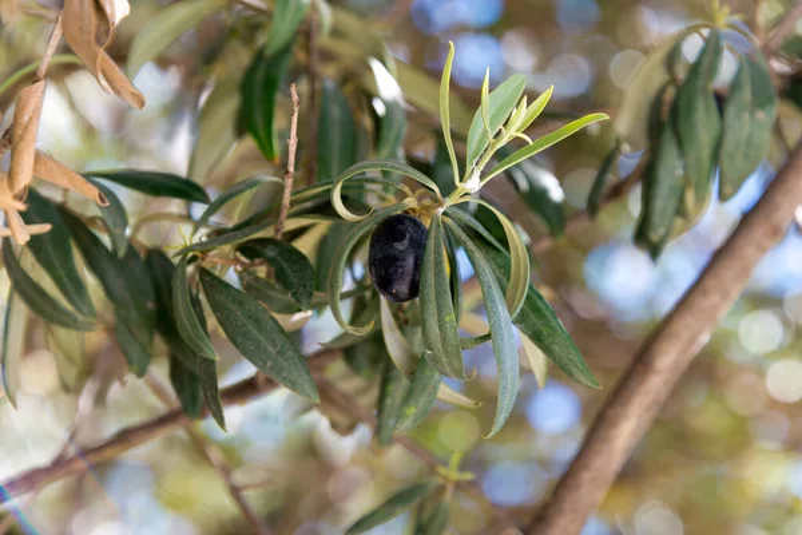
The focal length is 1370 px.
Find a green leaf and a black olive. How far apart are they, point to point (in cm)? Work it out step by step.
Green leaf: at (496, 329), depth ≈ 32.8 cm
Black olive: at (397, 257), depth ≈ 34.6 cm
Difference across the image ≈ 2.9 cm
Depth difference = 34.6 - 32.8 = 1.8 cm
Straight-line distance = sqrt(difference across the image^2 + depth difference^2) = sqrt(2.9^2 + 1.8^2) = 3.4 cm
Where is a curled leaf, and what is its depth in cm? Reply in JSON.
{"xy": [24, 137], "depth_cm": 33.7}
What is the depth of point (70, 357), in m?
0.512
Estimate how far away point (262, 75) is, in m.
0.489
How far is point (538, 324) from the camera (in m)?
0.370
